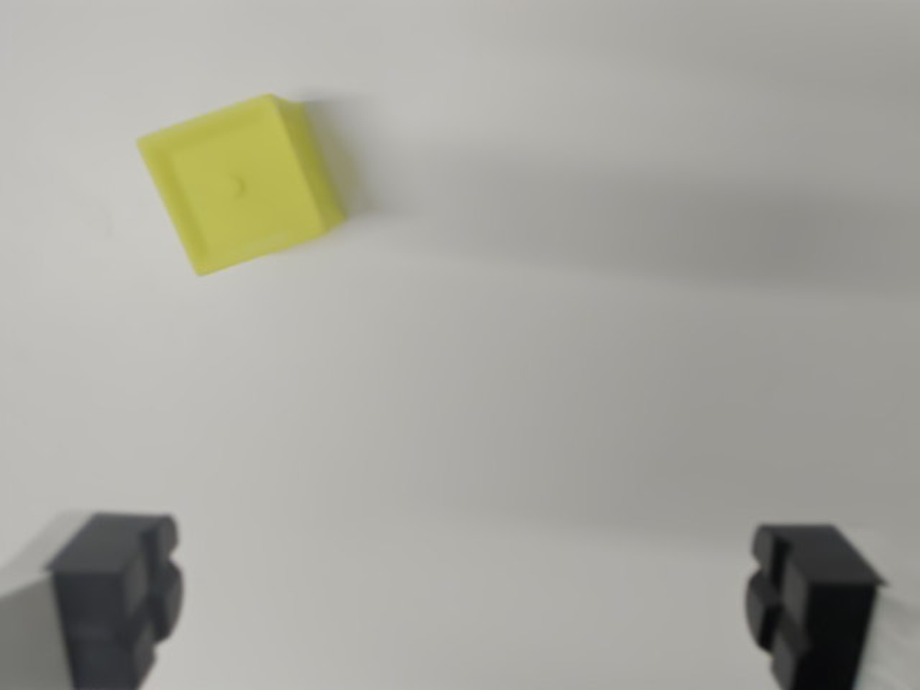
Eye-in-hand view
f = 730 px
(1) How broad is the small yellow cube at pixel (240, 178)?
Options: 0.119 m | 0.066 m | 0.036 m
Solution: 0.066 m
